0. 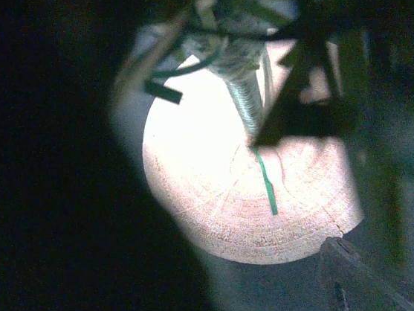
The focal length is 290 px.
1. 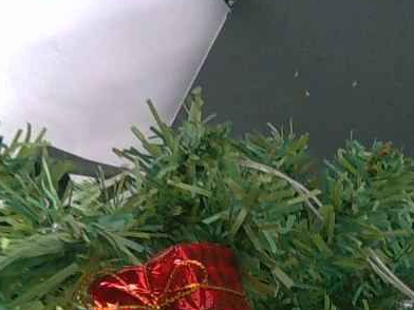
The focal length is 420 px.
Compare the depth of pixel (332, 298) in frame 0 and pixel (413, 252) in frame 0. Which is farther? Pixel (413, 252) in frame 0 is farther.
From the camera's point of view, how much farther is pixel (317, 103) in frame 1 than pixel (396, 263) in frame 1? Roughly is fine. Estimated 33 cm.
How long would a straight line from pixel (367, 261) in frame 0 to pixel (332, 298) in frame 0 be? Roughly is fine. Close to 2 cm.
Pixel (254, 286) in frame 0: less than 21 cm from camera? yes
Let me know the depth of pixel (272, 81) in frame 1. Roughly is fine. Approximately 59 cm.
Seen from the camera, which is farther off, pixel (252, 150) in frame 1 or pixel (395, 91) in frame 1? Pixel (395, 91) in frame 1 lies farther out.
